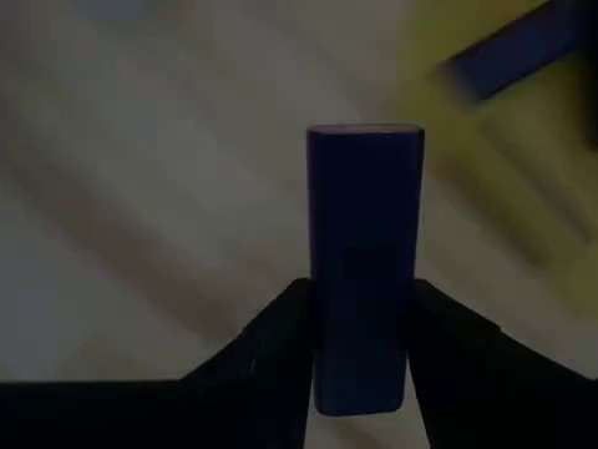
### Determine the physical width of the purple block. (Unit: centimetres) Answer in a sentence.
I'd estimate 2.3 cm.

